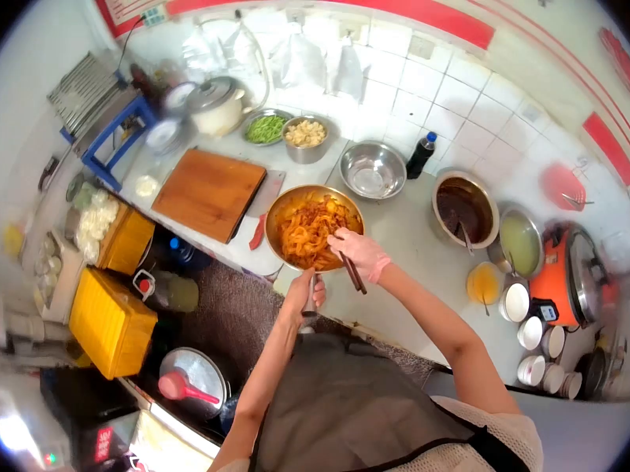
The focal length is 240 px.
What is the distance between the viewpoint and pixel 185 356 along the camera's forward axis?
0.99m

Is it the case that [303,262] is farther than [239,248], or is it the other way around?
[239,248]

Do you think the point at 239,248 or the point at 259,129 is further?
the point at 259,129

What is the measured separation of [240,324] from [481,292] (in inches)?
50.35

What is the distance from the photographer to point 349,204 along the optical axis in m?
0.62

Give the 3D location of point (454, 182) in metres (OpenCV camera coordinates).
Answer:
(0.466, -0.182, 0.699)

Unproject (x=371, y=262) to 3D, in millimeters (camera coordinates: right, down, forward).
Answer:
(111, 53, 463)

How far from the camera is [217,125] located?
0.82m

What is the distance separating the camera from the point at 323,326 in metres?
1.33

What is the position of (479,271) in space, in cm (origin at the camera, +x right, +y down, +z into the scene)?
(52.4, 11.0, 63.4)

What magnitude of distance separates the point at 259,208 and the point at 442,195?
2.025ft

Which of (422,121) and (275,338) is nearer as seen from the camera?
(275,338)

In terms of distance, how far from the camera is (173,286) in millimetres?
1156

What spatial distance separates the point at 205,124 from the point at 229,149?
156 millimetres

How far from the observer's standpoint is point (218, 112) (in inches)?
30.68

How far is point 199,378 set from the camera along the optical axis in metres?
0.93

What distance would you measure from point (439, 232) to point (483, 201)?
0.657 feet

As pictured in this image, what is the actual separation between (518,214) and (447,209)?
29.9cm

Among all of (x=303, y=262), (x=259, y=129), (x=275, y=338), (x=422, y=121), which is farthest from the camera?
(x=259, y=129)

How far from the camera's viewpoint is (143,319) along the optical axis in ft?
2.69

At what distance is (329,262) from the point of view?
579 millimetres

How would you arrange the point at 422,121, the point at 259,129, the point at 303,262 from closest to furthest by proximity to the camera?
the point at 303,262
the point at 422,121
the point at 259,129

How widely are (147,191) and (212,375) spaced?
862mm
